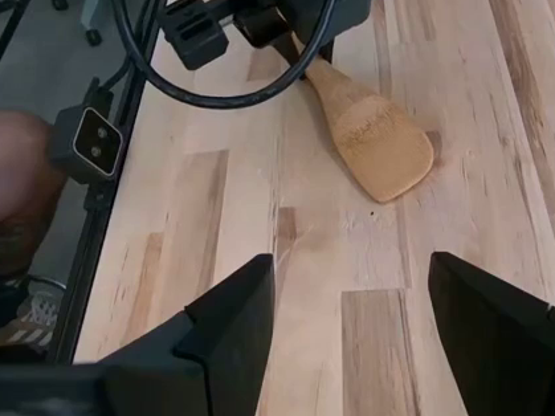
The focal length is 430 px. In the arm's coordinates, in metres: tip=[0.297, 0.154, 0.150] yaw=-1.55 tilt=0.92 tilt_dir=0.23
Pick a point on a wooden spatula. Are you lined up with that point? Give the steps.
Wooden spatula: pixel (384, 149)
Spot straight below the gripper: (411, 365)
Gap right in the image ≈ -0.002 m
Gap up in the image ≈ 0.146 m
Image right, in the arm's axes = (cos(yaw), sin(yaw)) = (cos(-1.55), sin(-1.55)) = (0.021, -1.000)
Image up, in the arm's axes = (-sin(yaw), cos(yaw)) = (1.000, 0.021)
Move = gap right · image right + gap up · image up = -0.002 · (0.021, -1.000) + 0.146 · (1.000, 0.021) = (0.146, 0.005) m
Goal = tip + move = (0.297, 0.154) + (0.146, 0.005) = (0.443, 0.159) m
Length of the move = √(0.146² + 0.005²) = 0.146 m
Lined up (within 0.02 m)? 0.146 ≥ 0.02, so no
